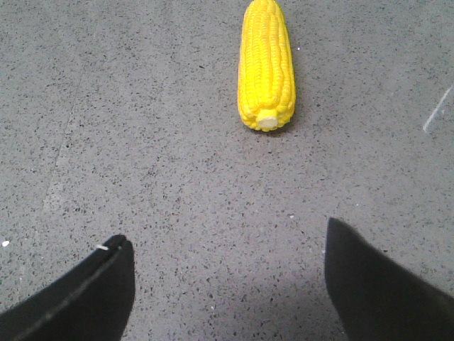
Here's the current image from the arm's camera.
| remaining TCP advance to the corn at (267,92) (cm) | 18.8 |
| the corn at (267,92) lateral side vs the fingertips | right |
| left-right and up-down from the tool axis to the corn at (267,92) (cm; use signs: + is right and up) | (3.0, 2.4) |
